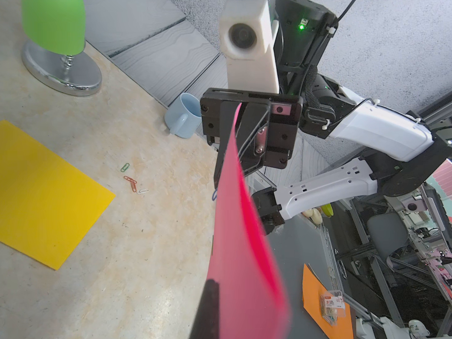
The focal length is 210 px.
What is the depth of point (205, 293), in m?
0.083
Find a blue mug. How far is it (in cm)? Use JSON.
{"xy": [183, 113], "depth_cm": 56.3}
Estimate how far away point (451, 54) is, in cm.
52.1
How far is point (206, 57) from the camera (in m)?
0.629
